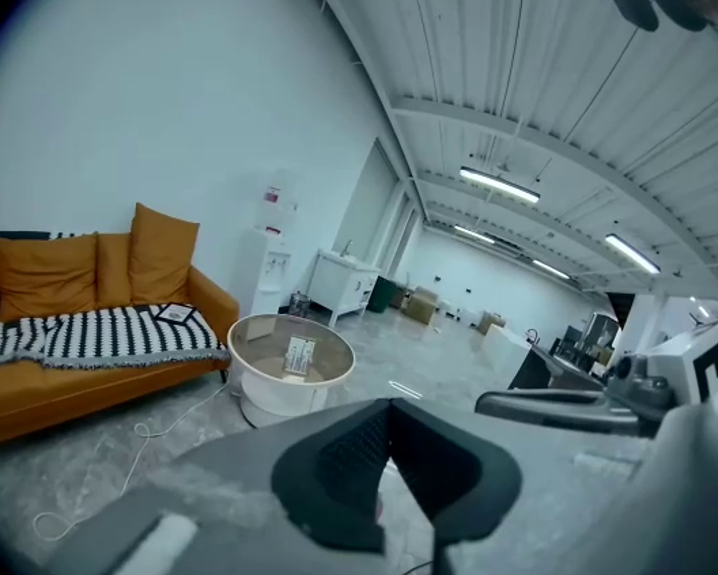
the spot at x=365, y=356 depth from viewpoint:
188.9 cm
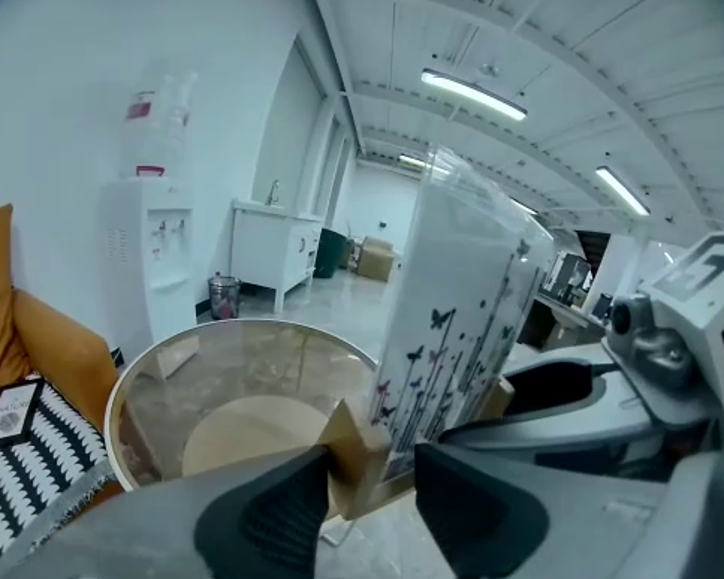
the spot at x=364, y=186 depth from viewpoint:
477.0 cm
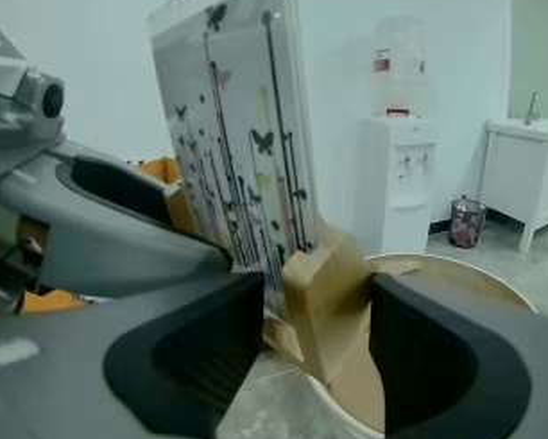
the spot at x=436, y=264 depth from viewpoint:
77.8 cm
